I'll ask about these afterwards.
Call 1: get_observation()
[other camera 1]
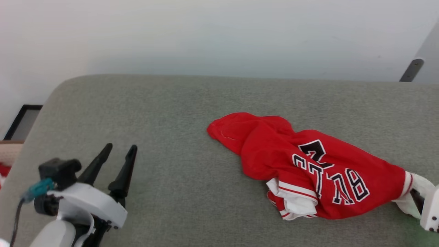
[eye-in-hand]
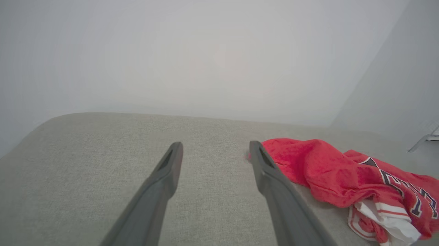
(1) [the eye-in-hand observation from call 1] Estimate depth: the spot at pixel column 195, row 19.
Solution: 44.0 cm
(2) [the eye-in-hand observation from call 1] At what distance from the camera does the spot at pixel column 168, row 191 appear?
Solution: 7.8 cm
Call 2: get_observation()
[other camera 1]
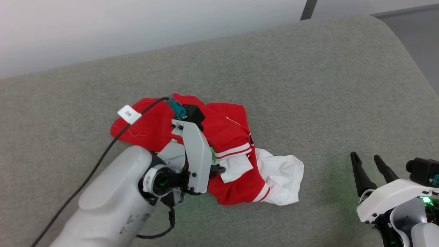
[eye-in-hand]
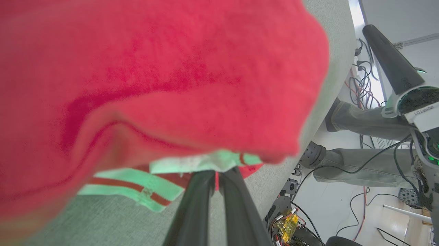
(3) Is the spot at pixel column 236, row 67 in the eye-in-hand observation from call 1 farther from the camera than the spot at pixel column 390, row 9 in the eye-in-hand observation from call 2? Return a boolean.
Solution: false
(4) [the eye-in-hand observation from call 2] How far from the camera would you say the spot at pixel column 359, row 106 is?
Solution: 112.8 cm
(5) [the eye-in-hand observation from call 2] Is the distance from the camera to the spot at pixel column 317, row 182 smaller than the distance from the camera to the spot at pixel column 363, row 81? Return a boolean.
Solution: true
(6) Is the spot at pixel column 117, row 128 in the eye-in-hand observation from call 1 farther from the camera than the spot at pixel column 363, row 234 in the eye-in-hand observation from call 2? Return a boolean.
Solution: false
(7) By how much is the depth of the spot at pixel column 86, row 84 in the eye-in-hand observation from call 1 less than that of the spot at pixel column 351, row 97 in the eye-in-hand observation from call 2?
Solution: 60.1 cm
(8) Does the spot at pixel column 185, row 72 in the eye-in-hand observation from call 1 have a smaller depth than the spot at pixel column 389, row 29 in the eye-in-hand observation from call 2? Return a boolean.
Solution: true
